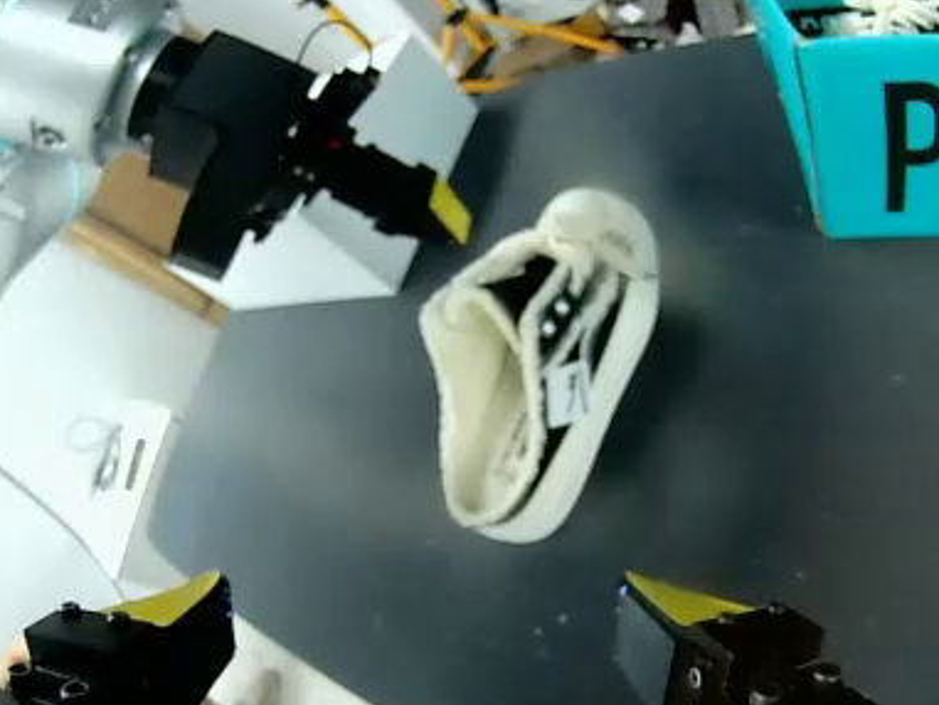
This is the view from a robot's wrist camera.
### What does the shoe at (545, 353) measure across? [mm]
The shoe at (545, 353) is roughly 139 mm across.

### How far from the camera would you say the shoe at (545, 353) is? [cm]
The depth of the shoe at (545, 353) is 28.1 cm.

